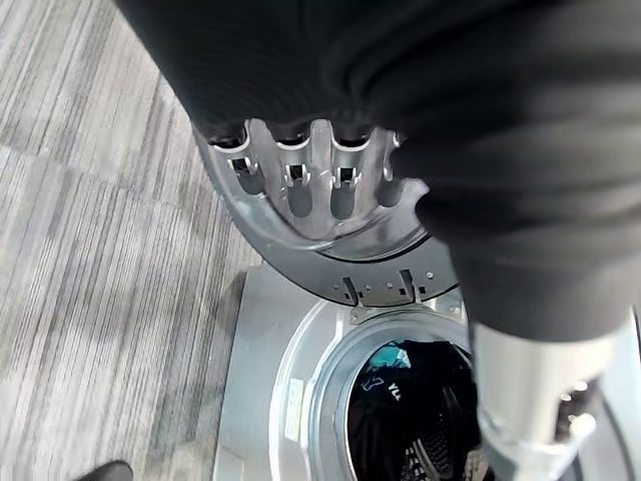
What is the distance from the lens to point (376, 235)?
368 millimetres

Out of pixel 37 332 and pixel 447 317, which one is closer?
pixel 447 317

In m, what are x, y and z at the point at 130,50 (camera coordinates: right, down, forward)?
(-0.373, -0.396, 0.599)

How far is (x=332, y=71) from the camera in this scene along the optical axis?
0.214ft

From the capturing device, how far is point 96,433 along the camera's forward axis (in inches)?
19.41

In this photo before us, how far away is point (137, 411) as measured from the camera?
53.6cm

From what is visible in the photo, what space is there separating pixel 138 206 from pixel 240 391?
1.266ft

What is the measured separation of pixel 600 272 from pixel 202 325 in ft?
2.178

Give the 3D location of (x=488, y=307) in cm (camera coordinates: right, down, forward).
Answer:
(3.7, 1.1, 7.1)

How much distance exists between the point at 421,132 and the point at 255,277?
1.981 ft

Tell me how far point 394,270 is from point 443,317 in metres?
0.084

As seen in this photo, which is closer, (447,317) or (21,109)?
(447,317)

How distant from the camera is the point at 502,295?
0.067 metres

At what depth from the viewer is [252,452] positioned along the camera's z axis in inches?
20.21

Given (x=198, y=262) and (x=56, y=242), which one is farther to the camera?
(x=198, y=262)

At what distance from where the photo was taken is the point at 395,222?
348 millimetres

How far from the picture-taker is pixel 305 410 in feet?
1.627
